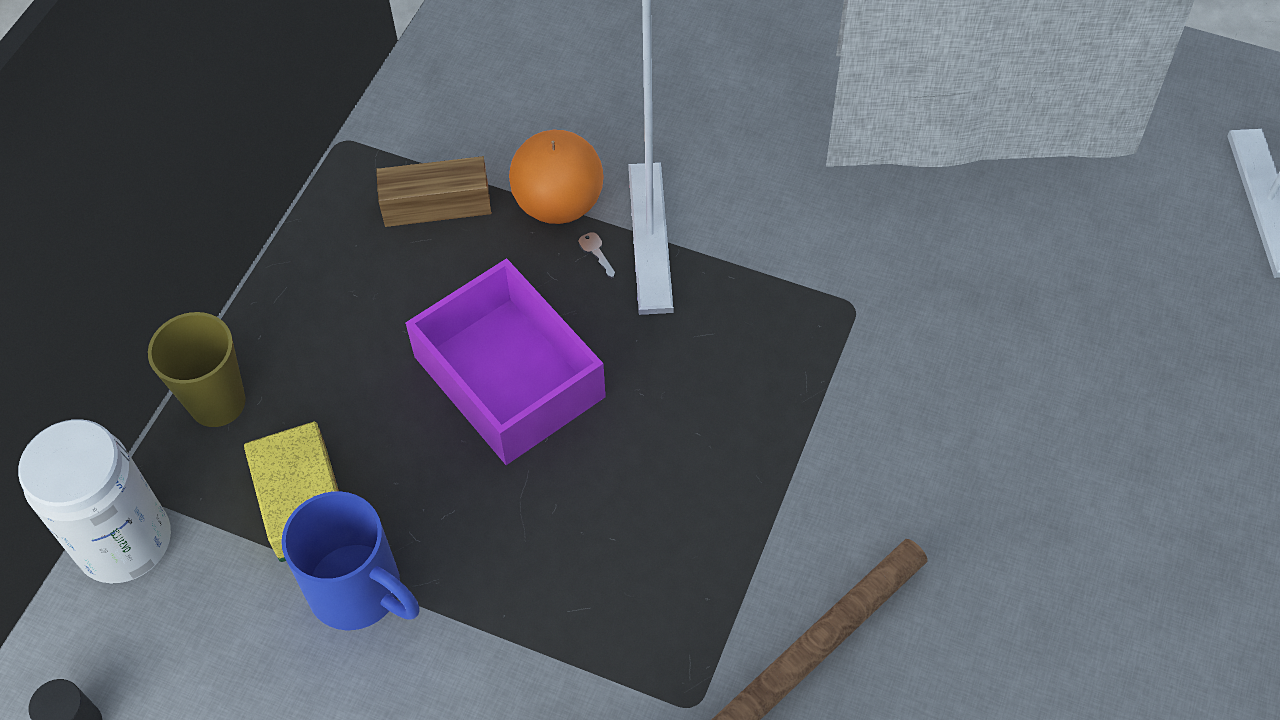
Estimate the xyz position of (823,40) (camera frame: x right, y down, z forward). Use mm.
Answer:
(179, -312, 1513)

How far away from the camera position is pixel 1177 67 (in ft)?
4.883

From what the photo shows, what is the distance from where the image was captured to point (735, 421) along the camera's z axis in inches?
50.90

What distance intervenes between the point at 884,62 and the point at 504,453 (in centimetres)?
43.1

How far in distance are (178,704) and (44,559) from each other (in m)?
0.555

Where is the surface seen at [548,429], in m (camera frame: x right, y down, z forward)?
(-0.075, 0.057, 1.279)

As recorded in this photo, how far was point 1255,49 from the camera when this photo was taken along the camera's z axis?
149.9cm

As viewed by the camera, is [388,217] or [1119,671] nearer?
[1119,671]

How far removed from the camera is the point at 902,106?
1.241m

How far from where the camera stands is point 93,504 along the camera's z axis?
112.0 cm

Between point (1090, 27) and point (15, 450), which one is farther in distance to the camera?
point (15, 450)

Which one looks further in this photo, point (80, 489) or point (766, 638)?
point (766, 638)

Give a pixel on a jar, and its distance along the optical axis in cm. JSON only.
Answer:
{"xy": [94, 500], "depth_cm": 111.8}

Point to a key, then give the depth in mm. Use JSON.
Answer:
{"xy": [595, 250], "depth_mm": 1382}

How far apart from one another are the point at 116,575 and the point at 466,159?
0.467 m

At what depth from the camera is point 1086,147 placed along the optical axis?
1.292 meters

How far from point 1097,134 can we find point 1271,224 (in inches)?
8.55

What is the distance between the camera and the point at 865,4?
45.02 inches

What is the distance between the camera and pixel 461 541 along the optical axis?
4.066ft
